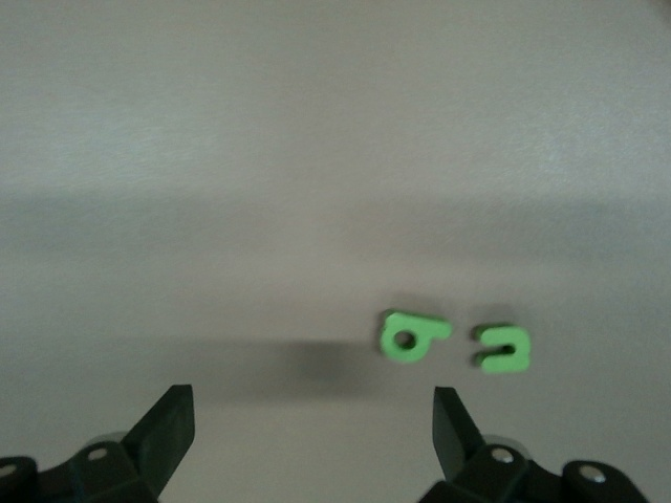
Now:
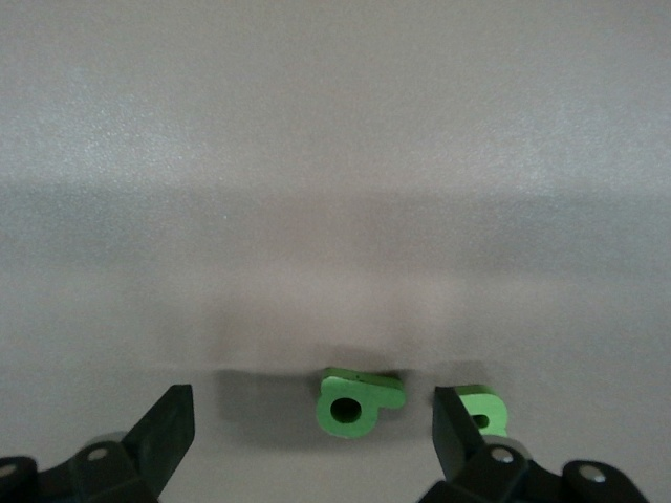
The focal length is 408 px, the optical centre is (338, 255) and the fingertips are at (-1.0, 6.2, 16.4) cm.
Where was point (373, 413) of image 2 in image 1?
[426, 342]
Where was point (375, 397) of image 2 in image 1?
[429, 329]
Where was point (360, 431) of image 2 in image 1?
[415, 356]
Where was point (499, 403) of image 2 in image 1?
[524, 336]
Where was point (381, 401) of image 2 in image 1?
[432, 332]
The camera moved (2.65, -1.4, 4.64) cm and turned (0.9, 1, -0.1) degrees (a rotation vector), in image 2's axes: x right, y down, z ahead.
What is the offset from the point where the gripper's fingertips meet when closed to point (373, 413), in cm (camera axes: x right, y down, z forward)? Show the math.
In image 1: (426, 342)
Lens distortion: small
Corrected for the turn = (426, 342) rotated by (-0.9, -1, 0.1) degrees = (419, 349)
Disparity in y = 349 - 413 = -64 px
Pixels from centre = 349 - 255 = 94 px
Depth = (focal length * move down - pixels from centre * move ahead) / disparity = (408 * (-1.4) - 94 * 4.64) / (-64) = (-571.2 - 436.16) / (-64) = -1007.36 / (-64) = 15.7 cm
Right of the camera = (x - centre x) * depth / focal length = (373 - 338) * 15.7 / 408 = 1.3 cm
Down from the camera = (y - centre y) * depth / focal length = (413 - 255) * 15.7 / 408 = 6.1 cm
Offset = (right, down, depth) - fingertips = (1.3, 6.1, 15.7) - (-1.0, 6.2, 16.4) = (2.3, -0.1, -0.7) cm
Between the fingers? maybe
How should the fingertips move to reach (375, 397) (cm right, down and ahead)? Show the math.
In image 1: (429, 329)
Lens distortion: small
Corrected for the turn = (429, 329) rotated by (-0.9, -1, 0.1) degrees = (422, 336)
Disparity in y = 336 - 397 = -61 px
Pixels from centre = 336 - 255 = 81 px
Depth = (focal length * move down - pixels from centre * move ahead) / disparity = (408 * (-1.4) - 81 * 4.64) / (-61) = (-571.2 - 375.84) / (-61) = -947.04 / (-61) = 15.5 cm
Right of the camera = (x - centre x) * depth / focal length = (375 - 338) * 15.5 / 408 = 1.4 cm
Down from the camera = (y - centre y) * depth / focal length = (397 - 255) * 15.5 / 408 = 5.4 cm
Offset = (right, down, depth) - fingertips = (1.4, 5.4, 15.5) - (-1.0, 6.2, 16.4) = (2.4, -0.8, -0.9) cm
Between the fingers? maybe
